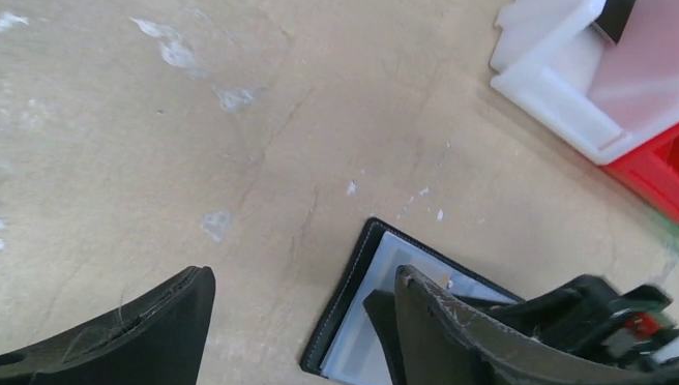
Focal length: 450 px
**Find which of the surface at x=585, y=285 and the surface at x=53, y=318 lies farther from the camera. Format: JSON**
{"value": "surface at x=53, y=318"}

**How far is it from the surface at x=425, y=214 over to the surface at x=421, y=31, in centimeters? Format: JSON**
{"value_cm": 12.0}

**Estimate, in the real 3D scene, the distance from the surface at x=90, y=261 to the surface at x=404, y=242. Report lengths in centimeters. Format: JSON**
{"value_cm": 18.1}

**Work out how far the surface at x=497, y=88 is from the surface at x=585, y=285. Report lengths in centimeters. Format: JSON**
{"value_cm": 16.8}

**Give me the range from the camera to the surface at x=90, y=261. Report lengths in centimeters. Format: JSON**
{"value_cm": 21.7}

